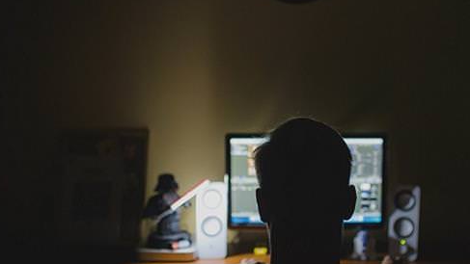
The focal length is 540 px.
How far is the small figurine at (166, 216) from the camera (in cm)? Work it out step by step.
Edges: (164, 172), (169, 249)
Actual span ≈ 29.3 cm
Apparent span = √((169 - 164)² + (249 - 172)²) = 77 px
Depth = focal length × actual span / apparent span = 540 × 29.3 / 77 = 205.5 cm
